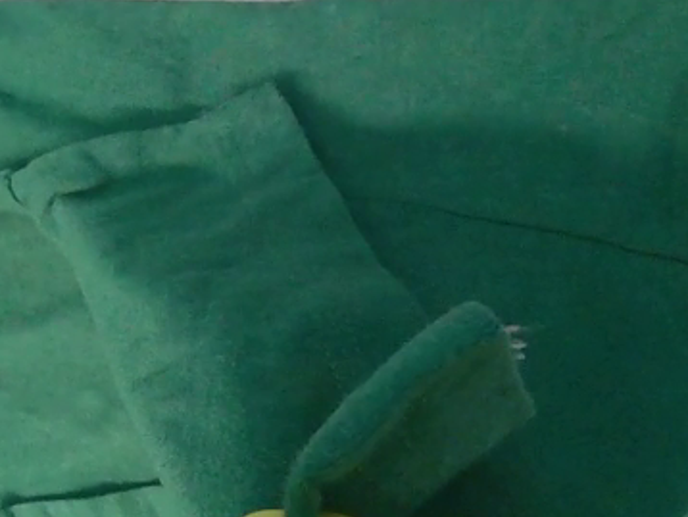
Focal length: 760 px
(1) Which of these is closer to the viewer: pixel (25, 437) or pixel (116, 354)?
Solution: Pixel (116, 354).
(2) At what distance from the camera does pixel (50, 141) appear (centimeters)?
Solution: 27.1 cm.
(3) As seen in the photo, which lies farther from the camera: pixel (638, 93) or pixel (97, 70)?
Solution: Pixel (97, 70).
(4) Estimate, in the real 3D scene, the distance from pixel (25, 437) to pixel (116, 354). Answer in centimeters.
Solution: 10.9 cm.
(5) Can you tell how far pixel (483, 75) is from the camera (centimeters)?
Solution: 21.9 cm.
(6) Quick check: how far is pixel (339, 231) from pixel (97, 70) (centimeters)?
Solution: 11.6 cm.
